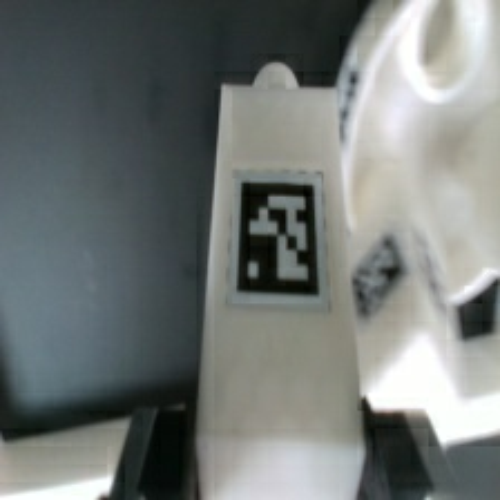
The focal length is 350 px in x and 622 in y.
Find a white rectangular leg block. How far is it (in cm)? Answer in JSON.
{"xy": [280, 416], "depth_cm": 7.4}
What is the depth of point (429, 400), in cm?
13.3
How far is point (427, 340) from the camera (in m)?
0.125
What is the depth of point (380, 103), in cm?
18.6
